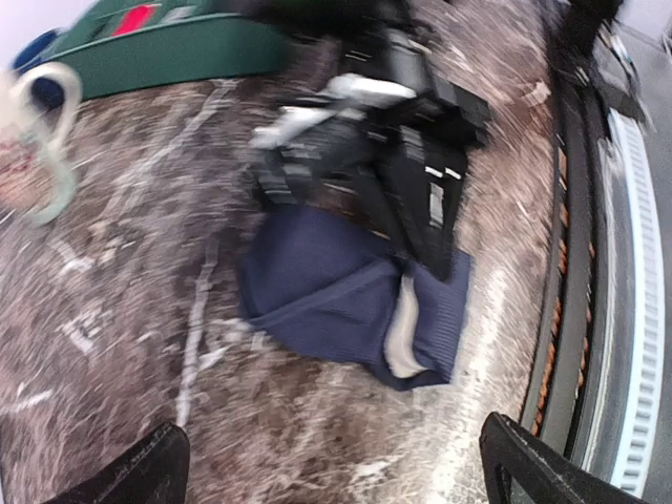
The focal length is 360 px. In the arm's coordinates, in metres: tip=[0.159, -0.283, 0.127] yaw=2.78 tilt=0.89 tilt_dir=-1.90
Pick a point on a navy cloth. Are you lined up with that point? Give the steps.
Navy cloth: at (320, 278)
Where the gripper would land, going straight down: (341, 434)
Error right in the image ~ -0.010 m
Error up in the image ~ 0.092 m
Image right, in the arm's axes = (cos(yaw), sin(yaw)) = (cos(2.78), sin(2.78)) = (-0.935, 0.354)
Image up, in the arm's axes = (-sin(yaw), cos(yaw)) = (-0.354, -0.935)
Move = error right * image right + error up * image up = -0.010 * (-0.935, 0.354) + 0.092 * (-0.354, -0.935) = (-0.023, -0.090) m
Goal = tip + move = (0.159, -0.283) + (-0.023, -0.090) = (0.136, -0.373) m
Length of the move = sqrt((-0.023)**2 + (-0.090)**2) = 0.093 m
Lined up (within 0.02 m)? 0.093 >= 0.02, so no
